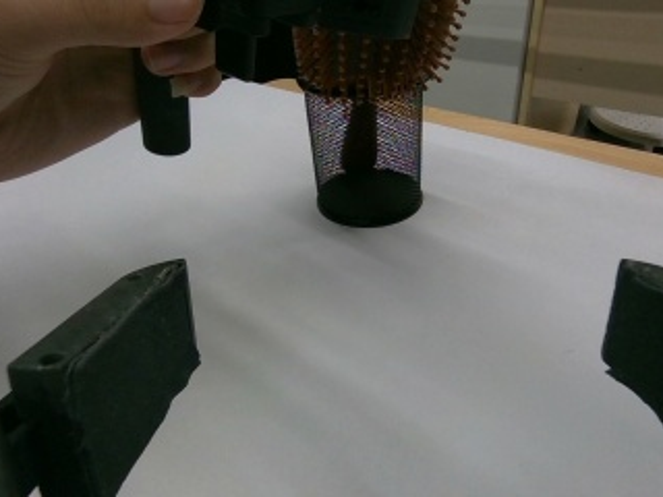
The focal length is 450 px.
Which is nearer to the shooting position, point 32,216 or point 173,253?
point 173,253

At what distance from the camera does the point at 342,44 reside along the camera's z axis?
0.713ft

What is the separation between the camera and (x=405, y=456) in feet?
0.597

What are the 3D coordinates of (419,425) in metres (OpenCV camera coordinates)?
(0.038, 0.077, 0.193)

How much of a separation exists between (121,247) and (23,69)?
0.175 meters

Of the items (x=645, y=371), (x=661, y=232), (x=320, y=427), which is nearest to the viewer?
(x=645, y=371)

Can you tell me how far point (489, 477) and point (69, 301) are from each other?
0.258m

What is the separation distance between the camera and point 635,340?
82 mm

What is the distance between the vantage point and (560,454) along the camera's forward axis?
175 millimetres

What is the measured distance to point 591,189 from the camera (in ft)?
1.116

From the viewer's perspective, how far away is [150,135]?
0.849 ft

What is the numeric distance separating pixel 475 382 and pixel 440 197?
0.176 m

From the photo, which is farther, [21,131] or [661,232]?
[661,232]

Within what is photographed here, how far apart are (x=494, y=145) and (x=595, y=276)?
0.198 metres

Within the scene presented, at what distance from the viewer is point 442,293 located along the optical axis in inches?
10.24

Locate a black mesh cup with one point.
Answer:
(367,156)

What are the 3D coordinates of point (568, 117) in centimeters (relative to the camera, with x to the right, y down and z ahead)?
(97.0, -53.8, 177.6)

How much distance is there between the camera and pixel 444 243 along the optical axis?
0.987ft
